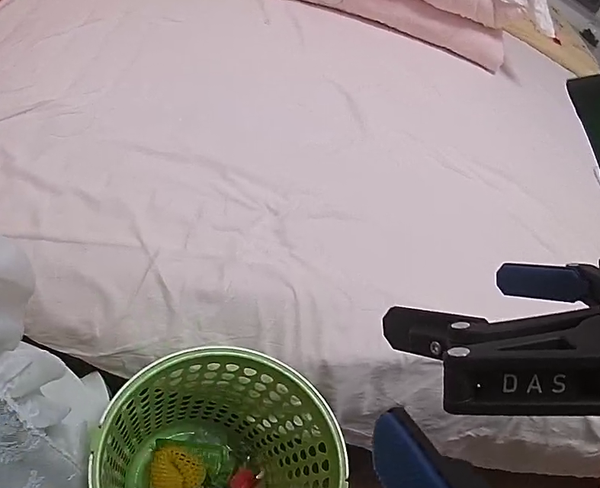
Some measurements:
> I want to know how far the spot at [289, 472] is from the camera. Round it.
Measured from the camera, the spot at [289, 472] is 0.57 meters away.
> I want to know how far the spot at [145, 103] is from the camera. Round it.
Measured from the camera, the spot at [145, 103] is 0.69 meters away.
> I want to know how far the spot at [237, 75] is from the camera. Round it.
Measured from the camera, the spot at [237, 75] is 0.80 meters away.
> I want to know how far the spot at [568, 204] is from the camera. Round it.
Measured from the camera, the spot at [568, 204] is 0.93 meters away.
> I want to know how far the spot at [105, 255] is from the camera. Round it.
Measured from the camera, the spot at [105, 255] is 0.53 meters away.
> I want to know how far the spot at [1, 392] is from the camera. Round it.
Measured from the camera, the spot at [1, 392] is 0.27 meters away.
